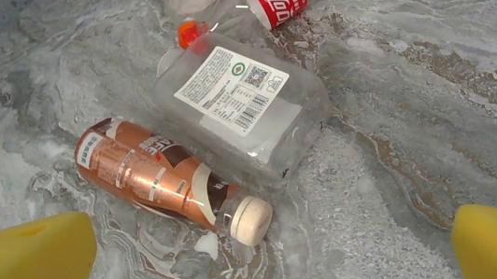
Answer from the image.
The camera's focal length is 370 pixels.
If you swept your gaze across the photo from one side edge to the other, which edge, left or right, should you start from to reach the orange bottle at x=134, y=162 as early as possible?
left
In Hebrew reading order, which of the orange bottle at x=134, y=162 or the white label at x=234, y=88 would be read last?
the orange bottle
